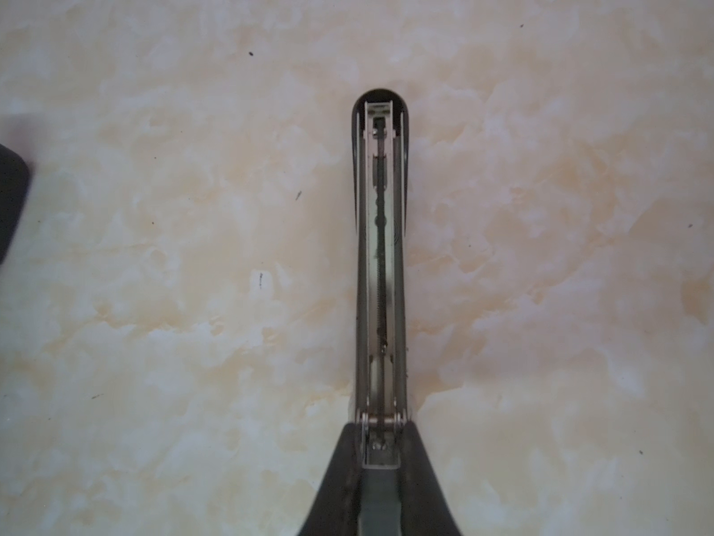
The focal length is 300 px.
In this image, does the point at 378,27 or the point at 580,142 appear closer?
the point at 580,142

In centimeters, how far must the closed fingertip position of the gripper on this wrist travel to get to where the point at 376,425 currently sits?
1.9

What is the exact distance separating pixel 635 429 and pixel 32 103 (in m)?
0.375

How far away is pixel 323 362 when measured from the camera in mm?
153

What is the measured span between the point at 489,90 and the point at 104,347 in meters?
0.250

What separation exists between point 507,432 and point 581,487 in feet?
0.129

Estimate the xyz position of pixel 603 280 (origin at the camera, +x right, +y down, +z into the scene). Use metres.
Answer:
(0.127, 0.006, 0.145)

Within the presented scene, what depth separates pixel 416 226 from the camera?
6.29 inches

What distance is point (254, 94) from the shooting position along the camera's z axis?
184 millimetres

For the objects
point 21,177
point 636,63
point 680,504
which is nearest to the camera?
point 680,504

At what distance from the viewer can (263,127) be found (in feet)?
0.589

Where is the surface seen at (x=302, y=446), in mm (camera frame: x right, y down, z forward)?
(-26, 81, 148)

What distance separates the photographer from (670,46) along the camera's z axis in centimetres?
16.2

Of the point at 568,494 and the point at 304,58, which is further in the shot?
the point at 304,58

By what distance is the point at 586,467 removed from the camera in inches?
5.21

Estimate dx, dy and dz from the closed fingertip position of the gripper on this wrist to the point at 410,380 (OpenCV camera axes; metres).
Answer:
(0.021, 0.002, 0.053)

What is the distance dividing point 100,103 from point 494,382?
27.2 centimetres

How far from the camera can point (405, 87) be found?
0.175 metres

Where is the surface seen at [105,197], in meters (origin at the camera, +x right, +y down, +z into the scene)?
(-0.144, -0.038, 0.182)

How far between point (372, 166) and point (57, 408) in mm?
197

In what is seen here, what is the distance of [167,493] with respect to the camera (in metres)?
0.151

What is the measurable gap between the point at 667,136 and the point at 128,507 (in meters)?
0.332

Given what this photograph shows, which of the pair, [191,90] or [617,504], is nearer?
[617,504]

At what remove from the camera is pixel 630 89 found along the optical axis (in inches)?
6.31

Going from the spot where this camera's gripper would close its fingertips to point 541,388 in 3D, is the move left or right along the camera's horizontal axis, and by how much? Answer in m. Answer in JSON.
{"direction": "right", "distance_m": 0.085}

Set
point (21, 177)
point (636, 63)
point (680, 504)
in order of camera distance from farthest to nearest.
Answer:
point (21, 177) → point (636, 63) → point (680, 504)

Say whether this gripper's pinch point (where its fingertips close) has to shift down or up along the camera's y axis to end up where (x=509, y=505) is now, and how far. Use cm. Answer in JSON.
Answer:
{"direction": "down", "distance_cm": 5.2}
